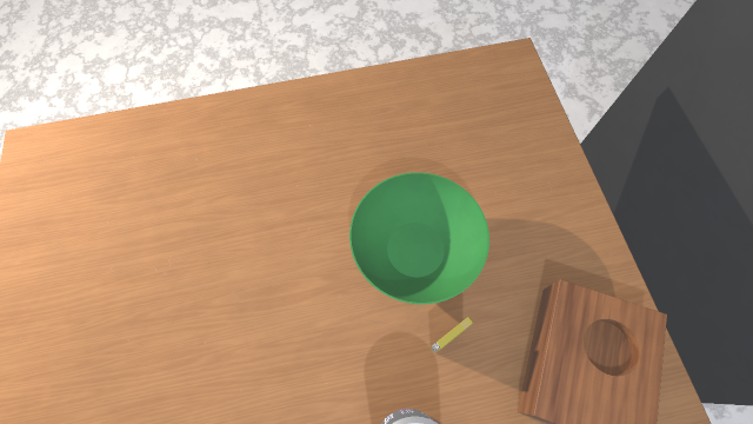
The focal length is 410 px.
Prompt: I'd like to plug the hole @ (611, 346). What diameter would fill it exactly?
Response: 5.2 centimetres

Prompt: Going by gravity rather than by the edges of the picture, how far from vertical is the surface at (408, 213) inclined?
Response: 45 degrees

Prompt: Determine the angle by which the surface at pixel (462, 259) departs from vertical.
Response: 40 degrees

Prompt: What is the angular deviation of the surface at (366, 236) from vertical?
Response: 38 degrees

